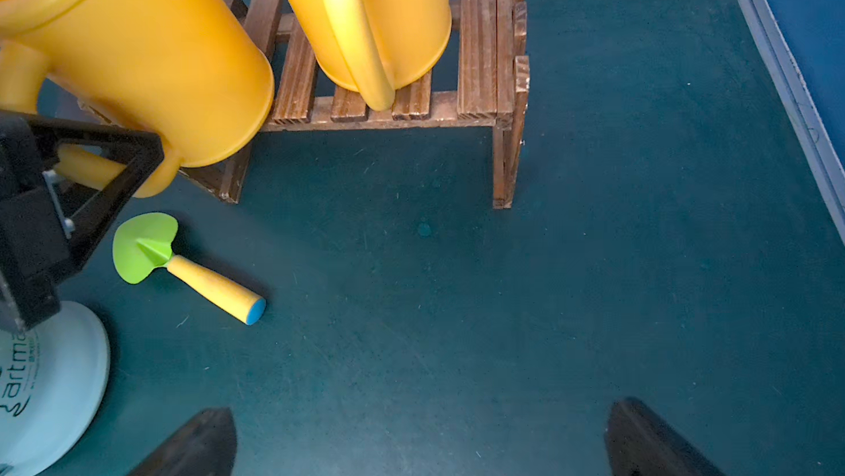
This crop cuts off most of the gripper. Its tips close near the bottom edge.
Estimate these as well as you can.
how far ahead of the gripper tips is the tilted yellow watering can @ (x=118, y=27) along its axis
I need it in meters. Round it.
0.12 m

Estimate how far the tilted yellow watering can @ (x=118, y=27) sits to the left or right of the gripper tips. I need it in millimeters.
Left 125 mm

